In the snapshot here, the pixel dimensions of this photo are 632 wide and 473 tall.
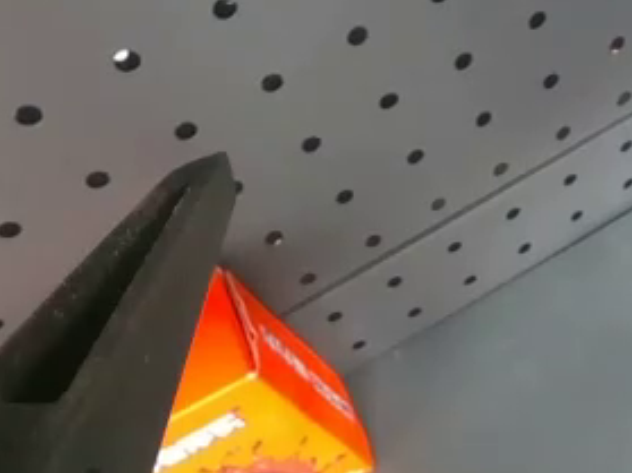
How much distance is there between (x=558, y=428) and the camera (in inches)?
9.65

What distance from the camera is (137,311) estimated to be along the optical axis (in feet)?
0.313

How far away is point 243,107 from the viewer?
0.194 m

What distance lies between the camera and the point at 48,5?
161 millimetres

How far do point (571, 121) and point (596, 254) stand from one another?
0.066 meters

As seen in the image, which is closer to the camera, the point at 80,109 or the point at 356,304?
the point at 80,109

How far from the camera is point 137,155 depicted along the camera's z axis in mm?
194

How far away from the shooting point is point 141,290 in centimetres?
9.8

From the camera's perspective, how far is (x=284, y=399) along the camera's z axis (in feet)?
0.690

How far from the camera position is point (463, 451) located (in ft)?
0.832

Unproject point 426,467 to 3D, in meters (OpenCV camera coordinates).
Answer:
(0.039, 0.080, 0.256)

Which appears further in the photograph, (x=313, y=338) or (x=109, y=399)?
(x=313, y=338)

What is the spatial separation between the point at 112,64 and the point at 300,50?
0.043 meters

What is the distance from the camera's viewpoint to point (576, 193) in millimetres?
264

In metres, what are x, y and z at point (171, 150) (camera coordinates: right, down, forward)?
(-0.035, -0.022, 0.196)

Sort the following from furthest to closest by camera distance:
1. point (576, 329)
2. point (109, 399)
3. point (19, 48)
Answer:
point (576, 329), point (19, 48), point (109, 399)

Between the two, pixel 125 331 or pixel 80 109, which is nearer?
pixel 125 331

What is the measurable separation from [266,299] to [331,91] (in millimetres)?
78

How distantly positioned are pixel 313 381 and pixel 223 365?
0.173 feet

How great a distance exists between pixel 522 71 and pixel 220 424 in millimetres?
132

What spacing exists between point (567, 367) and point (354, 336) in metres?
0.078

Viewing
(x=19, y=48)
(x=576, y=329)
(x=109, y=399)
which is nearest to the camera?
(x=109, y=399)

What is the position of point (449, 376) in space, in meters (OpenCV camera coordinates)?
(0.050, 0.052, 0.272)
